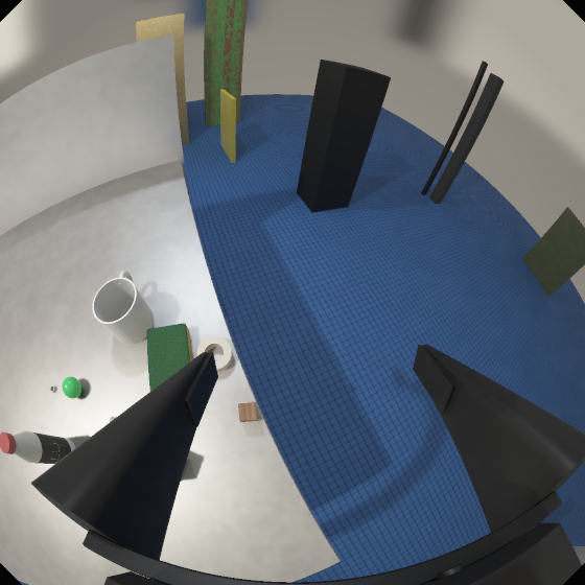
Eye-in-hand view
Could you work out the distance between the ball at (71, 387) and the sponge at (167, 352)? Looks like 201 millimeters.
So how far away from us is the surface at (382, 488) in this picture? 746 millimeters.
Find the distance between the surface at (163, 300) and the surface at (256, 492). They're about 376 millimeters apart.
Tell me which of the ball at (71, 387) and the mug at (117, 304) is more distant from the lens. That's the mug.
